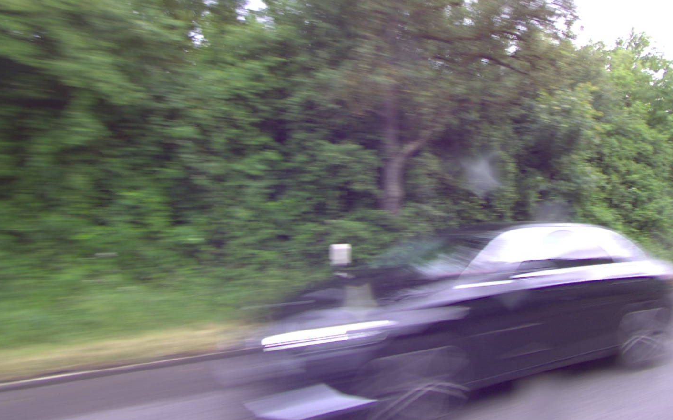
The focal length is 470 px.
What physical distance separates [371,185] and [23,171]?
6110mm

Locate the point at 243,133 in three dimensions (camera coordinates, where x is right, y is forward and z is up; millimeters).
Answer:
(-2031, 10435, 1631)

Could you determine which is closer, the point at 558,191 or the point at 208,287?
the point at 208,287

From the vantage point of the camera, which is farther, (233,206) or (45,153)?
(233,206)

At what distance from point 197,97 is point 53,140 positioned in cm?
251

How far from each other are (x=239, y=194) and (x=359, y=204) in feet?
8.33

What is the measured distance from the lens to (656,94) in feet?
65.2

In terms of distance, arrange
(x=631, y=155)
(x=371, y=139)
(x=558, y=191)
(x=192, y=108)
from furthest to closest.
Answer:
(x=631, y=155) > (x=558, y=191) > (x=371, y=139) > (x=192, y=108)

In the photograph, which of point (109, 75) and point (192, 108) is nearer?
point (109, 75)

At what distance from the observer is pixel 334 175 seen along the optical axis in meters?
9.75

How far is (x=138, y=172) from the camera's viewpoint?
9.33 m

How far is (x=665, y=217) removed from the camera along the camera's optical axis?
15390mm

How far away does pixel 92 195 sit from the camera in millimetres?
9163

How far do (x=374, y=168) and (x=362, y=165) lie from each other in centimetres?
130

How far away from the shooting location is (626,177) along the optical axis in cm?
1611

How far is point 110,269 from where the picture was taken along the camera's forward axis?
8.06m

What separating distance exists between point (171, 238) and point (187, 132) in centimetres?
190

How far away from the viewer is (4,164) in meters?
7.86

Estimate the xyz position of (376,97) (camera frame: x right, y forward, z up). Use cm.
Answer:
(82, 947, 219)

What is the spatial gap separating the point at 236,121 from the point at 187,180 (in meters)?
1.83

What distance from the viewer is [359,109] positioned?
30.1 ft

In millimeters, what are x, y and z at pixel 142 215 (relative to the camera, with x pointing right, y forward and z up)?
(-3494, 8764, -92)

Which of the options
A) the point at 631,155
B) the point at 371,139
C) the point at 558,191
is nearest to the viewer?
the point at 371,139
